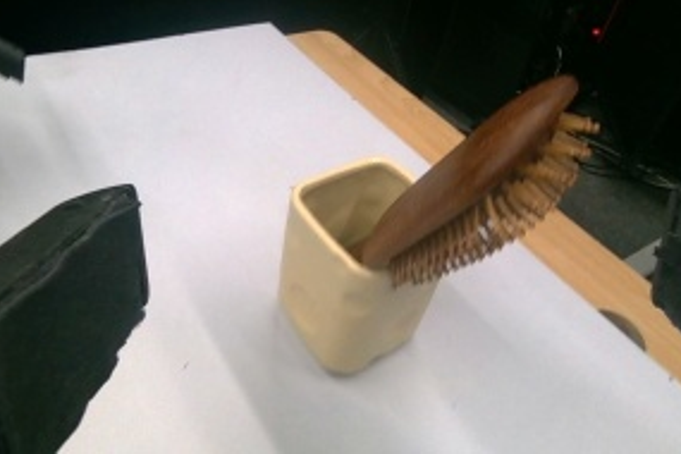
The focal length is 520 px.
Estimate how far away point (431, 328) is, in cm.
37.7
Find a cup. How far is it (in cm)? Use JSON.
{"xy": [350, 275], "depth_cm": 27.0}
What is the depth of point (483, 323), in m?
0.388
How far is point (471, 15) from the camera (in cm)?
162.6
